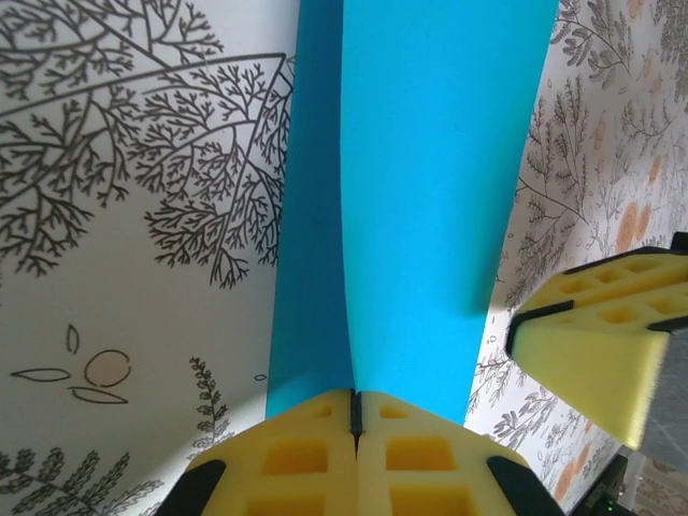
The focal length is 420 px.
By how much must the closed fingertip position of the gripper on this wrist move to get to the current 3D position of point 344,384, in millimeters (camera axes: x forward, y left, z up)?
(17, 3, 1)

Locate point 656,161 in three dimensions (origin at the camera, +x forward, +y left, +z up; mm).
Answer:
(295, -220, 69)

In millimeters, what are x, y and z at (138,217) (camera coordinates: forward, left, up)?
(72, 36, 7)

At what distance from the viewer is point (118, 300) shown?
0.07 m

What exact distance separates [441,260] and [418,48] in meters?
0.06

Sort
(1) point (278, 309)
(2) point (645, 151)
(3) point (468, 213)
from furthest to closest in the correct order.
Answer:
(2) point (645, 151), (3) point (468, 213), (1) point (278, 309)

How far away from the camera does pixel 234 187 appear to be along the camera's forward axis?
8.3cm

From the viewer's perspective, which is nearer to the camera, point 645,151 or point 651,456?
point 651,456

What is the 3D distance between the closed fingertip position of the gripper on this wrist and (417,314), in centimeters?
4.3

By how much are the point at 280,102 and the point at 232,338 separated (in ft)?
0.17

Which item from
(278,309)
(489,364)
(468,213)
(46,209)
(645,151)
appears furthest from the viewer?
(645,151)

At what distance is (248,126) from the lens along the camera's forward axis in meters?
0.08

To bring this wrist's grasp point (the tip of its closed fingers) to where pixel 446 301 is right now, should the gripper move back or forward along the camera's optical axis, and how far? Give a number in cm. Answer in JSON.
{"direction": "forward", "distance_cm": 4.4}

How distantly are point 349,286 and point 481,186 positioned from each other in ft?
0.20

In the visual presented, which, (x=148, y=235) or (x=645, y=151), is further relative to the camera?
(x=645, y=151)

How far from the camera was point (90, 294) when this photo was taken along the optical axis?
70 mm

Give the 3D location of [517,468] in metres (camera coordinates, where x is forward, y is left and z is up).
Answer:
(0.060, -0.025, -0.030)

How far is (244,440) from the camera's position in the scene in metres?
0.07

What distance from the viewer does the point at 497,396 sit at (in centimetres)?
19.6

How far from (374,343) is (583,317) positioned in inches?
2.52

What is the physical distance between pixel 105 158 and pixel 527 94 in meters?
0.13

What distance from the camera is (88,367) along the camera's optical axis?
7.2 centimetres

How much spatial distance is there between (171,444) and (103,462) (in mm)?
13

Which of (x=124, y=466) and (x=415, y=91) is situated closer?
(x=124, y=466)

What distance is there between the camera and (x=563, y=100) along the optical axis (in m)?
0.17

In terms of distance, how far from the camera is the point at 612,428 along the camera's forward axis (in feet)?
0.38

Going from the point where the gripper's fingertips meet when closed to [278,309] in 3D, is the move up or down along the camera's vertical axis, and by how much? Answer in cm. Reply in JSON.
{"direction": "up", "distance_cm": 2.3}
